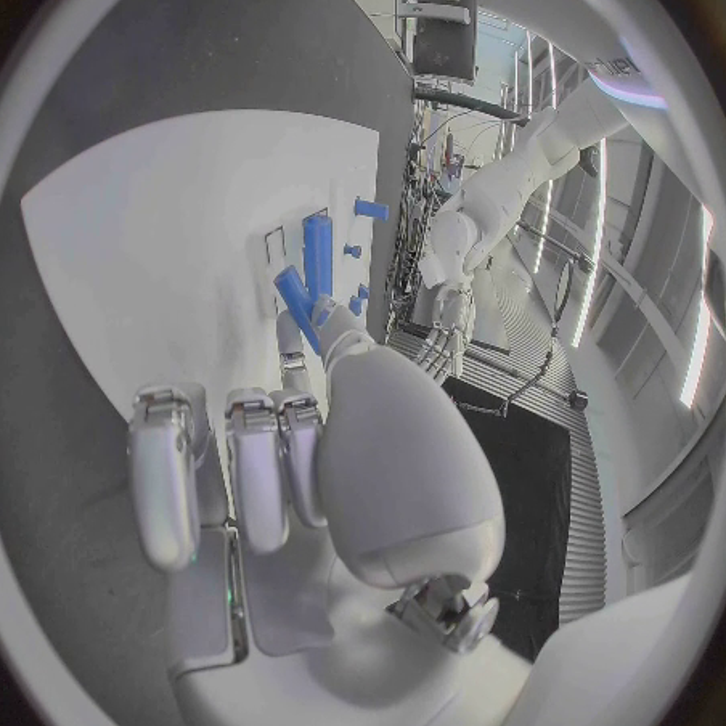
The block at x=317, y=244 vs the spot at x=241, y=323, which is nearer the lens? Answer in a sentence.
In the depth comparison of the block at x=317, y=244 and the spot at x=241, y=323, the closer one is the spot at x=241, y=323.
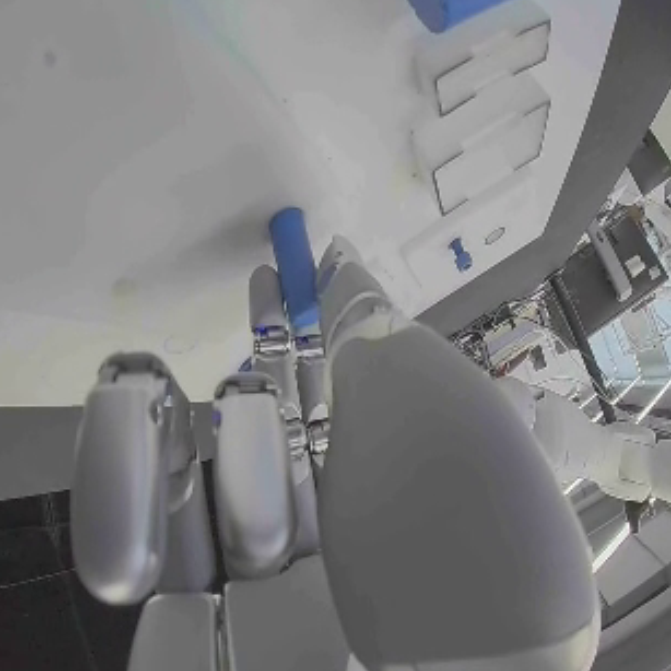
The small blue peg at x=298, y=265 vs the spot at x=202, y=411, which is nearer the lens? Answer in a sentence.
In the depth comparison of the small blue peg at x=298, y=265 and the spot at x=202, y=411, the closer one is the small blue peg at x=298, y=265.
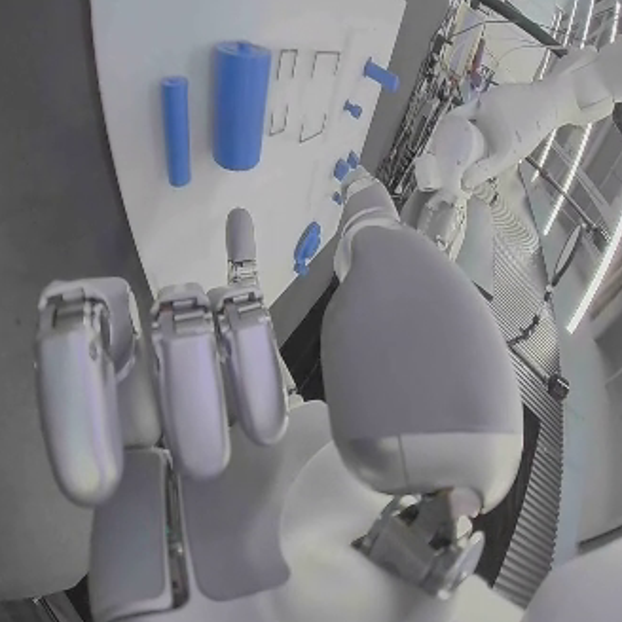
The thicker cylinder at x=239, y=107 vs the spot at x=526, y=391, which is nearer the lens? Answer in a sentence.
In the depth comparison of the thicker cylinder at x=239, y=107 and the spot at x=526, y=391, the closer one is the thicker cylinder at x=239, y=107.
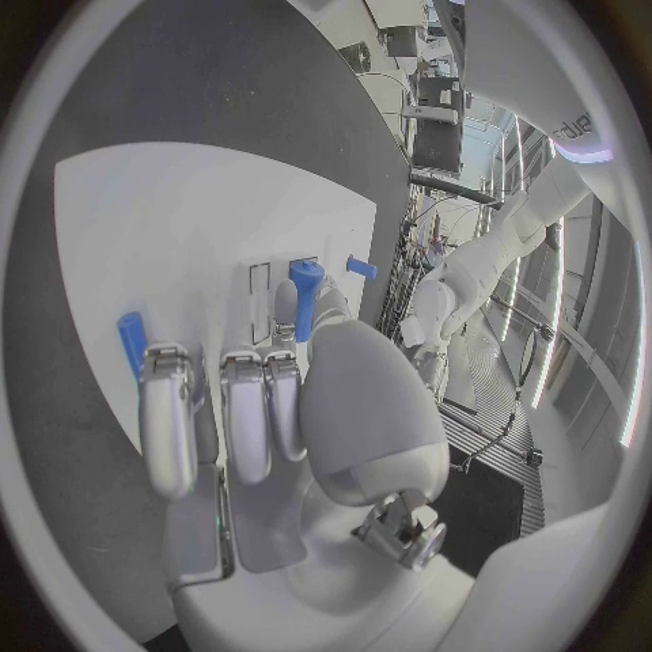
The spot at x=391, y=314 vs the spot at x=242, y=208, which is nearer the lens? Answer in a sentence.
In the depth comparison of the spot at x=391, y=314 and the spot at x=242, y=208, the closer one is the spot at x=242, y=208.
